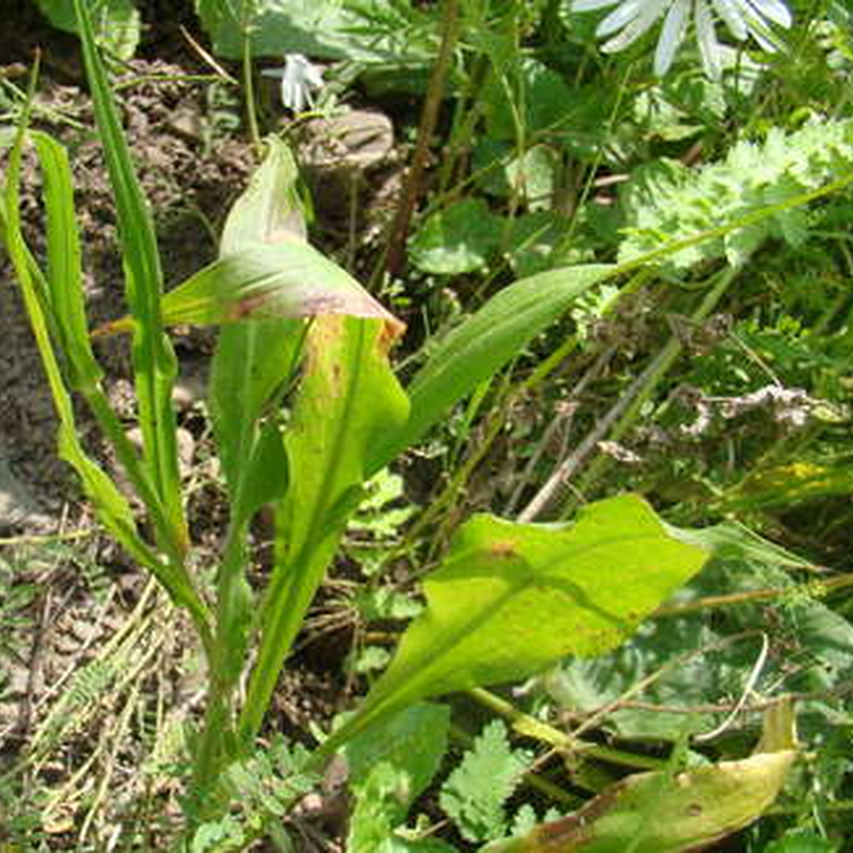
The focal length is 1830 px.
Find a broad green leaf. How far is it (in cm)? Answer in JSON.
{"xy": [320, 477], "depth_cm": 55.4}
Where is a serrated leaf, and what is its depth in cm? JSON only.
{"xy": [532, 600], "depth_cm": 54.0}
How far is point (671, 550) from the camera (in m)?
0.518
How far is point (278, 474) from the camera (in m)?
0.562
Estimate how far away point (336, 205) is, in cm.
76.5
